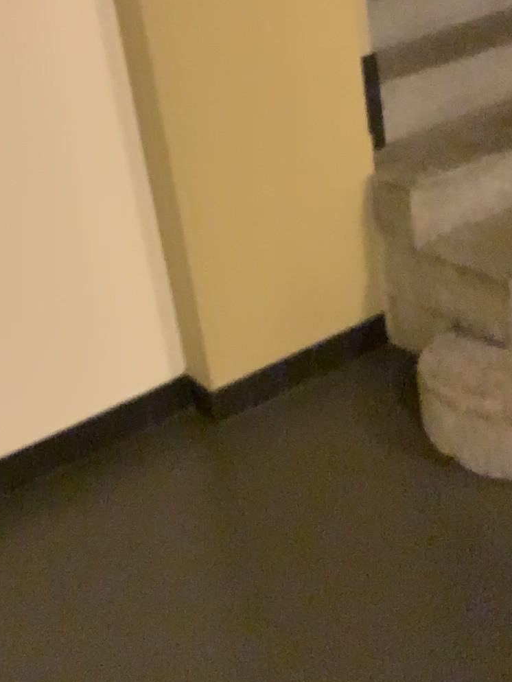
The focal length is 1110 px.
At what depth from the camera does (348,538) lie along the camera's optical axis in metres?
2.23

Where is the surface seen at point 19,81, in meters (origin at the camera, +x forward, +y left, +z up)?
(2.25, 0.49, 0.54)

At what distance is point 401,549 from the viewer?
2.18 m

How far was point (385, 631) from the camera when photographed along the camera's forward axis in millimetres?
1995

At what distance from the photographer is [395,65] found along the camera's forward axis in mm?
3076

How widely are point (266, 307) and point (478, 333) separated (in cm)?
50

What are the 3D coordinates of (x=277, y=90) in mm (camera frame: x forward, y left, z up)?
(2469, -49, 565)

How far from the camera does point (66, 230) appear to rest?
2421mm

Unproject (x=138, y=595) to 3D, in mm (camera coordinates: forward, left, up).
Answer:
(2178, 226, -485)

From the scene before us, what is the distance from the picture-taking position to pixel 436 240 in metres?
2.61

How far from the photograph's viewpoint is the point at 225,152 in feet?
8.03

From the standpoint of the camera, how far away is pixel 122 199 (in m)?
2.47

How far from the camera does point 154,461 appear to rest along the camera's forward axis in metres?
2.59

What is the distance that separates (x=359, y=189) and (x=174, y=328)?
22.0 inches
